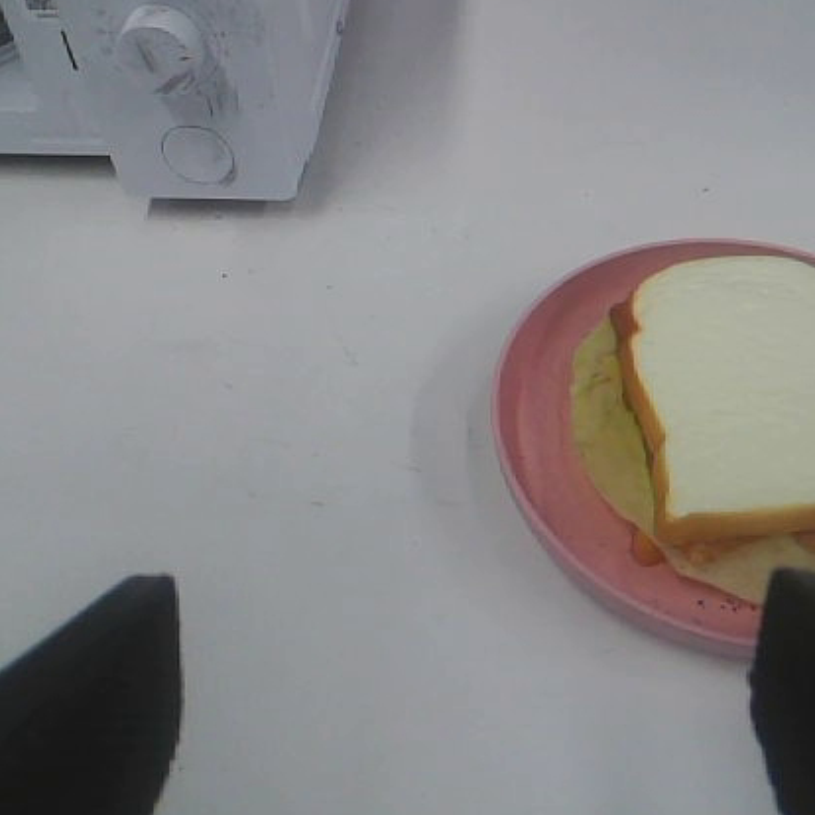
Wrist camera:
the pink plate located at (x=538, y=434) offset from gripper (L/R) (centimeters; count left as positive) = -3.7
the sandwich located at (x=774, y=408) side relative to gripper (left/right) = right
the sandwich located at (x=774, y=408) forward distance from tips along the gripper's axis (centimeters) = 25.3
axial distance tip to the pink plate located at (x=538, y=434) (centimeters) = 29.2
